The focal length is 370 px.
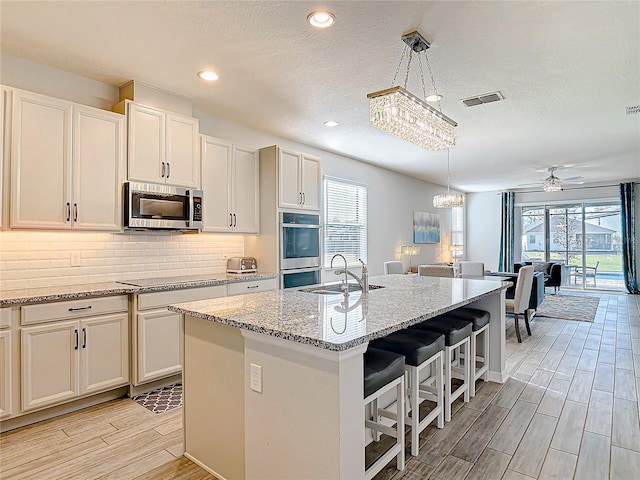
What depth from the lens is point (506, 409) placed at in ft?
9.45

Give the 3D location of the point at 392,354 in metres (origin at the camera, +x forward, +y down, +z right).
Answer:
(2.09, 0.64, 0.41)

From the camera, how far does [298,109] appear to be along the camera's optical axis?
13.3 feet

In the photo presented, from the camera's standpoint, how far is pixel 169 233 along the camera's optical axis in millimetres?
3889

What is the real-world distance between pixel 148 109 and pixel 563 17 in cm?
328

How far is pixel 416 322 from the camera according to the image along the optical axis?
1.95 meters

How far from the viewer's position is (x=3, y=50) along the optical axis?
2832mm

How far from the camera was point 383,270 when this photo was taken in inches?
284

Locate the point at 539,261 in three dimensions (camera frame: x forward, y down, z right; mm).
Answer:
(10156, 586, 5983)

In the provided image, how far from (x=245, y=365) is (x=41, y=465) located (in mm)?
1484

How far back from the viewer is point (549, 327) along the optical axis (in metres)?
5.58

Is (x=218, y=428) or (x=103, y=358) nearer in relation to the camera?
(x=218, y=428)

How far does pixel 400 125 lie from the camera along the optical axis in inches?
98.8

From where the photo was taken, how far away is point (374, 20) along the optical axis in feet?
7.91

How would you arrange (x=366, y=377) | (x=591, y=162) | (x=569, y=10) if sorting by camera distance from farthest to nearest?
(x=591, y=162) → (x=569, y=10) → (x=366, y=377)

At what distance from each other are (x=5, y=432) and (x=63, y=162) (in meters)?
1.98

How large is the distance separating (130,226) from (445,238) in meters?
8.67

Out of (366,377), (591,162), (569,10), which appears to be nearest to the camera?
(366,377)

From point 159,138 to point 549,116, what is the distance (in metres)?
4.25

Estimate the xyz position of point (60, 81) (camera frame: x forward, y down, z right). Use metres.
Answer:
(3.16, -1.35, -2.20)

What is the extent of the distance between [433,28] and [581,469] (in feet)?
9.34

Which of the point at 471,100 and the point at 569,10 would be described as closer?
the point at 569,10

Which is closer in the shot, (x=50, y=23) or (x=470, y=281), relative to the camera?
(x=50, y=23)
